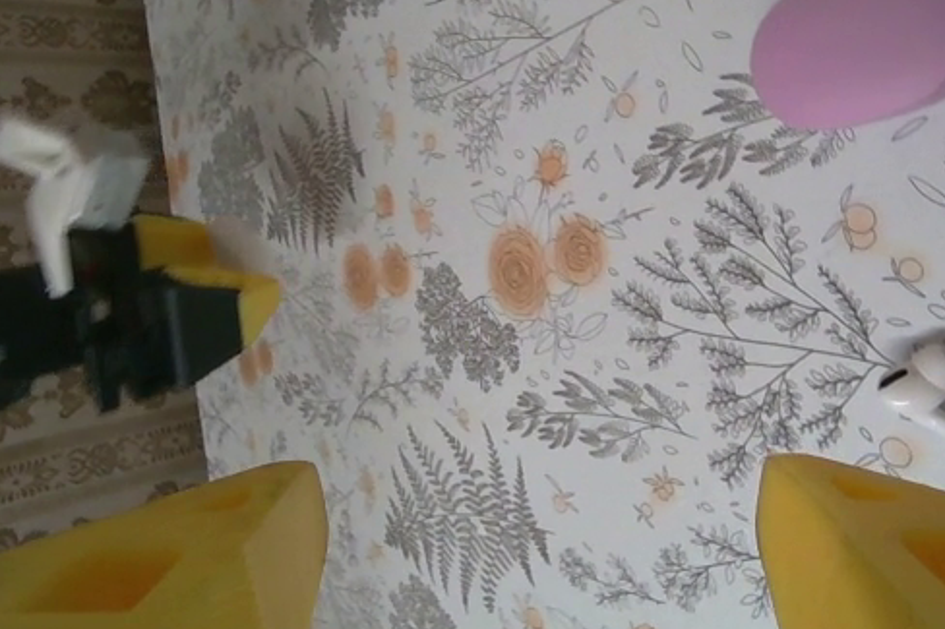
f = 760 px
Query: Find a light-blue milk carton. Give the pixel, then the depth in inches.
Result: I can't answer that: there isn't a light-blue milk carton in the photo.
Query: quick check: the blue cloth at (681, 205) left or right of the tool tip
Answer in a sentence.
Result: I can't spot any blue cloth.
Query: Along the approach direction, how far must the gripper still advance to reach the pink case? A rough figure will do. Tell me briefly.
Result: About 5 in.
